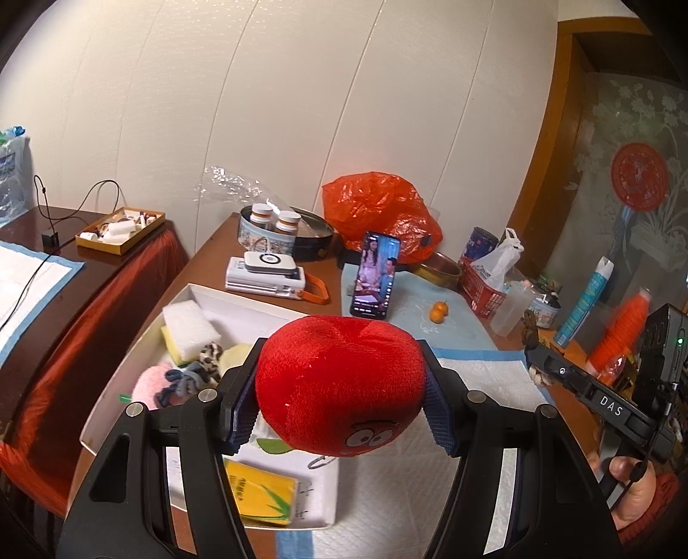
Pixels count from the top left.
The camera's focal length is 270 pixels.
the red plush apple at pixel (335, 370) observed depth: 72 millimeters
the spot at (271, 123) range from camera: 691 millimeters
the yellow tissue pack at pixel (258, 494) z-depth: 167 millimeters
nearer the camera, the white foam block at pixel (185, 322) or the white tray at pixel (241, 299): the white foam block
